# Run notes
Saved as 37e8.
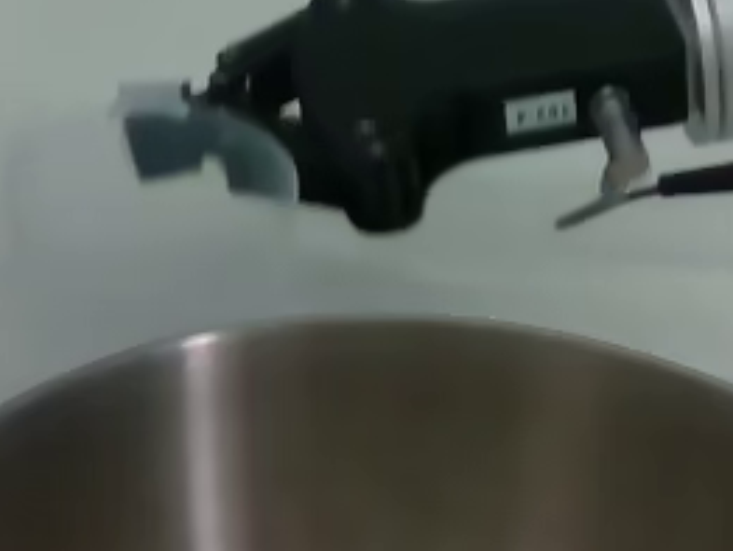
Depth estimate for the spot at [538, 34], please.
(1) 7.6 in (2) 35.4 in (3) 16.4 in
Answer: 3
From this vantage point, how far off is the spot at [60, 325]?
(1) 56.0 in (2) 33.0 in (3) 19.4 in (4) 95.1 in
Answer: 3
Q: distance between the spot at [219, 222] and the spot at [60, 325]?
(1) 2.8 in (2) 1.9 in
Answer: 1
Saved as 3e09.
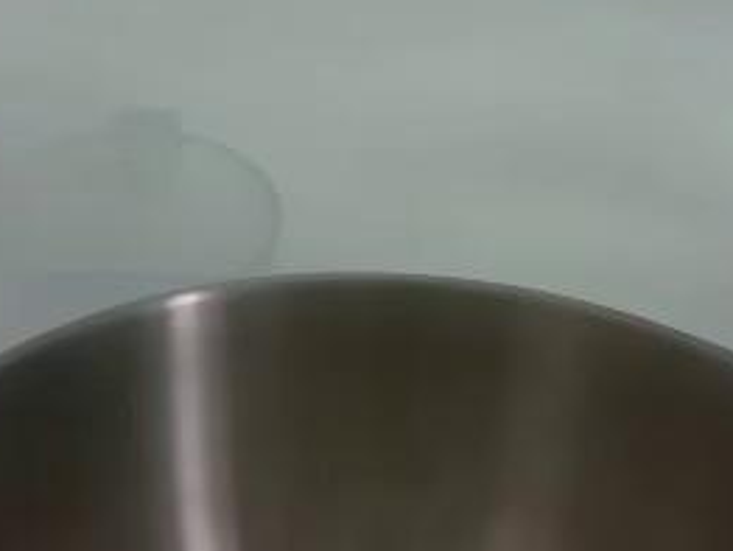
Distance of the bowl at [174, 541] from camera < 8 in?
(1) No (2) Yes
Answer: 1
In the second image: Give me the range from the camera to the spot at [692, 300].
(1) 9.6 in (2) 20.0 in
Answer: 2
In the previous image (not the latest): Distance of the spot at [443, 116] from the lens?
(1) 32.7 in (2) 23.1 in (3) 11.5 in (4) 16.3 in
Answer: 4
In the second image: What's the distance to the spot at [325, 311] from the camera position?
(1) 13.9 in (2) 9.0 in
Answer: 1
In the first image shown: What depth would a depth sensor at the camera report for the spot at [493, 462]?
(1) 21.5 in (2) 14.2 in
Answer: 2
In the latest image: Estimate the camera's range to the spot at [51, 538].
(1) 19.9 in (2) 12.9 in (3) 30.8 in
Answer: 2
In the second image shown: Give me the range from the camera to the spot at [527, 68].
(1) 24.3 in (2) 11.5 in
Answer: 1
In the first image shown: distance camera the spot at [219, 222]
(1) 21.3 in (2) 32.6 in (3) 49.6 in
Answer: 1
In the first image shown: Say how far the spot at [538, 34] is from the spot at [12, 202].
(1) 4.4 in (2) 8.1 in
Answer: 2
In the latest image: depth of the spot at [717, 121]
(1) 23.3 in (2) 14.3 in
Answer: 1
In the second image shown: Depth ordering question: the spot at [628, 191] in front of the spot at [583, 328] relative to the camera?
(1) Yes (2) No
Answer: 2
